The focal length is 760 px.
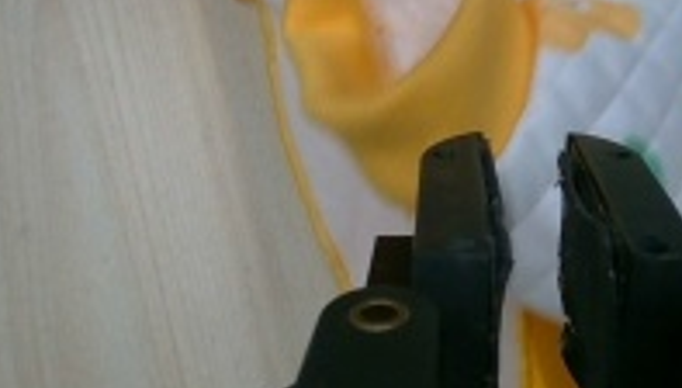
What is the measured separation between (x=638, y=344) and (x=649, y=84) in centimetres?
9.0

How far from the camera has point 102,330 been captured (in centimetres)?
18.9

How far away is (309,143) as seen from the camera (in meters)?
0.18

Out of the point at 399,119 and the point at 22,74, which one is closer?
the point at 399,119

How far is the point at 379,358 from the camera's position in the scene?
0.208 ft

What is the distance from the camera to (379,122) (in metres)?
0.13

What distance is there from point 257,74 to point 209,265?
1.96 inches

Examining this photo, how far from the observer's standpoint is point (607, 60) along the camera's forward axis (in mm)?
140

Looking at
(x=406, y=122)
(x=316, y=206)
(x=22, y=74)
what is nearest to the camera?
(x=406, y=122)

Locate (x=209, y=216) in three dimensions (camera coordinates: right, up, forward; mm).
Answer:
(-31, -5, 192)

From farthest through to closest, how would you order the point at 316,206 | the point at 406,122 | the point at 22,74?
the point at 22,74, the point at 316,206, the point at 406,122

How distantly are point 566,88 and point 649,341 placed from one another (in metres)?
0.07

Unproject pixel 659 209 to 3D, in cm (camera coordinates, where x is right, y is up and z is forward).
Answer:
(3.3, -0.2, 7.5)

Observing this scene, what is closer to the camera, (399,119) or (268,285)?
(399,119)

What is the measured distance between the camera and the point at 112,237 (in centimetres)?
19.4

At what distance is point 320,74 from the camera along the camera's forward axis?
13.6cm

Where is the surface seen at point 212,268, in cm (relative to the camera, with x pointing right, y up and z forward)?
(-3.0, -1.8, 18.9)

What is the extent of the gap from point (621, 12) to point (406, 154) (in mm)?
57

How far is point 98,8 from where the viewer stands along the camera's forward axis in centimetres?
20.8

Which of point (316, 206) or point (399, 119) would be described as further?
point (316, 206)

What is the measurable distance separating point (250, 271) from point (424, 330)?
12.5 centimetres

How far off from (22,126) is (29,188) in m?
0.02

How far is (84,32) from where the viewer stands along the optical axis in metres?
0.21
